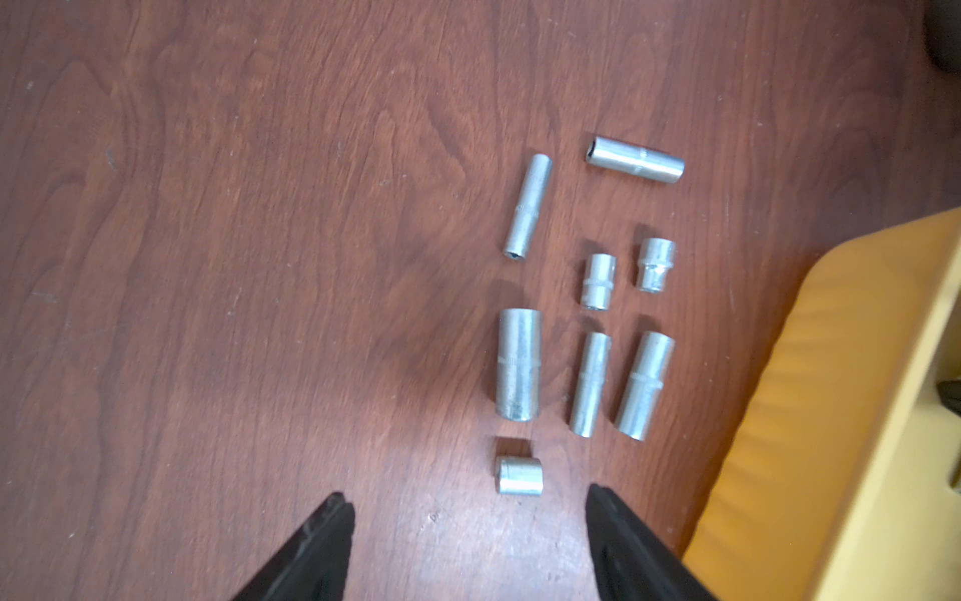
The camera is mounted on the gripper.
If the long silver socket at [655, 349] were slid left in the camera's view with the gripper held still, would the two get closer? Format: JSON

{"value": "yes"}

Would cropping away the right half of this picture keep the long silver socket at [655, 349] in view? Format: JSON

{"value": "no"}

